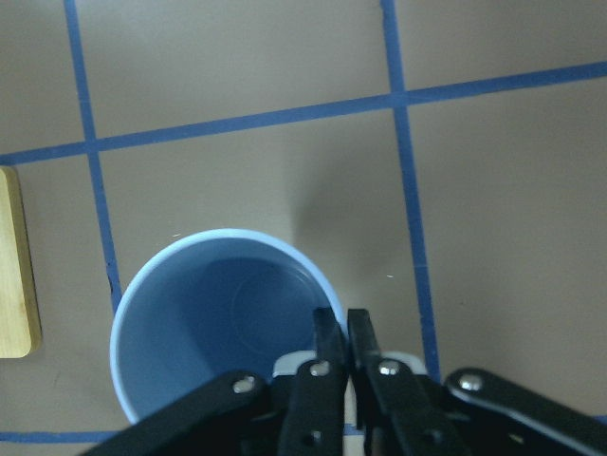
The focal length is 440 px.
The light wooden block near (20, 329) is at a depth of 36.2 centimeters.
